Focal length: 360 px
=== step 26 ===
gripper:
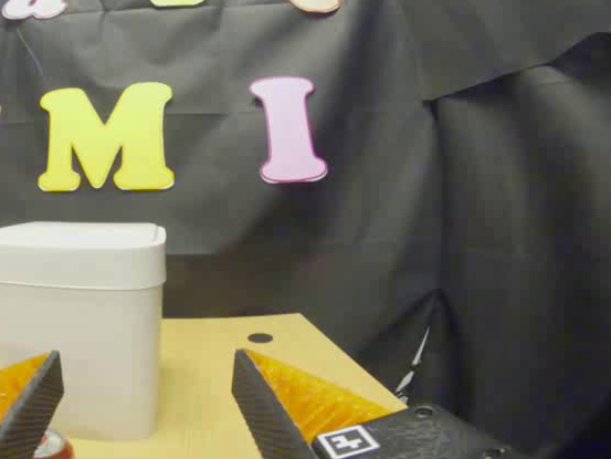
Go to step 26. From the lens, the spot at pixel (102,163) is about 739 mm away.
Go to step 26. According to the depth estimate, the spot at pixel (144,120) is 767 mm from the camera.
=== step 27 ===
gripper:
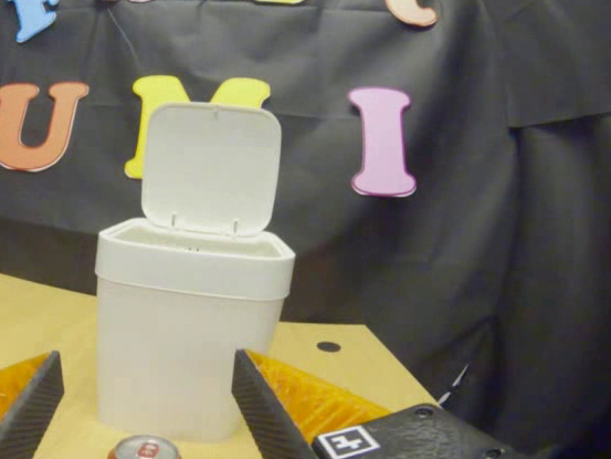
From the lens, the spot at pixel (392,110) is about 859 mm away.
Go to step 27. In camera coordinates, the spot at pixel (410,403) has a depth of 561 mm.
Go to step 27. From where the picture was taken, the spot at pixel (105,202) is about 772 mm away.
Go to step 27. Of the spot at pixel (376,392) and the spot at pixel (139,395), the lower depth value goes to the spot at pixel (139,395).
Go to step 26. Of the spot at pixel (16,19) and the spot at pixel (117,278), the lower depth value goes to the spot at pixel (117,278).
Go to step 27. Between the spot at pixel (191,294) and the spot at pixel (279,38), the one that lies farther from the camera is the spot at pixel (279,38).
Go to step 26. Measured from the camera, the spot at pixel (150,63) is 771 mm away.
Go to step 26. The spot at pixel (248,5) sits 829 mm from the camera.
